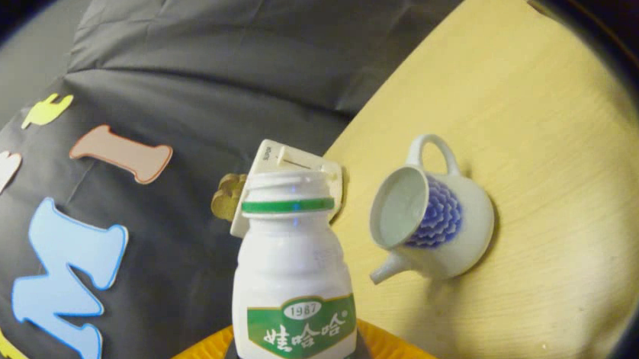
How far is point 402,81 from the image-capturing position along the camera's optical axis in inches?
17.36

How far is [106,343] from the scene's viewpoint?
22.8 cm

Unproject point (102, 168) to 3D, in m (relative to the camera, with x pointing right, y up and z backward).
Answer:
(-0.551, 0.066, -0.454)

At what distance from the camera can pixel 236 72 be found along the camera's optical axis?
62.4 centimetres

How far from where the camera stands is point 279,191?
0.293 feet

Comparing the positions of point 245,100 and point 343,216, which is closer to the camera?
point 343,216

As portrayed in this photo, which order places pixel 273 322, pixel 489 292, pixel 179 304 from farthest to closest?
pixel 179 304
pixel 489 292
pixel 273 322

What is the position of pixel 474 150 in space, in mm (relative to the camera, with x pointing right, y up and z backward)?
(147, 38, -199)

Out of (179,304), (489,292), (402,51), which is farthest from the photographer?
(402,51)

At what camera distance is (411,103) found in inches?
14.71

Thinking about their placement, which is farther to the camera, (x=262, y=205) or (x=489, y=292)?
(x=489, y=292)

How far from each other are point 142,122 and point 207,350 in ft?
2.557

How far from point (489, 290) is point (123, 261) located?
1.936 ft

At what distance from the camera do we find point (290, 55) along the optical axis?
1.911 feet

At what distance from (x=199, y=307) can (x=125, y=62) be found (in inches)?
32.55

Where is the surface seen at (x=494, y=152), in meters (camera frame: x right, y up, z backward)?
(0.153, 0.034, -0.174)

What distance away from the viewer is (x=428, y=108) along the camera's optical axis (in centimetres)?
31.8

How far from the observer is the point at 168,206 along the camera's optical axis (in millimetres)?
497

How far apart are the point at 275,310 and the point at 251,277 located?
17 millimetres

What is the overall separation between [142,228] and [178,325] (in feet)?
0.835

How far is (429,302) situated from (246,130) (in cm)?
67.8

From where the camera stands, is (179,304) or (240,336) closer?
(240,336)

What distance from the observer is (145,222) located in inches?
17.42
